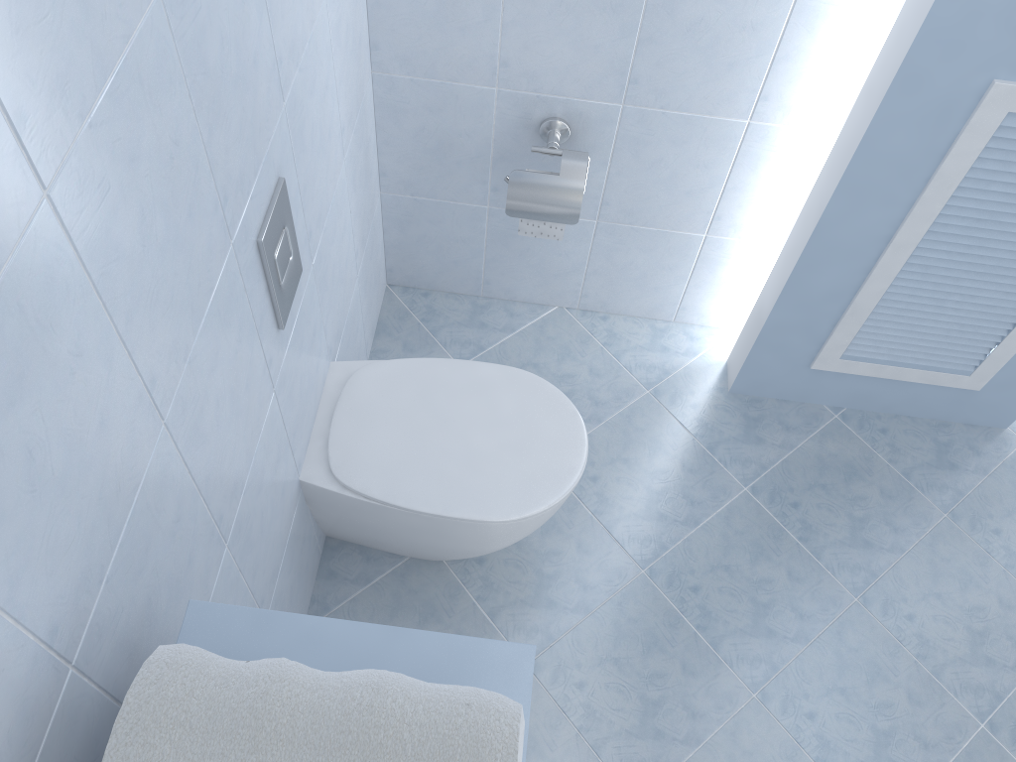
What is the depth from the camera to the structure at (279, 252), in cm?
126.7
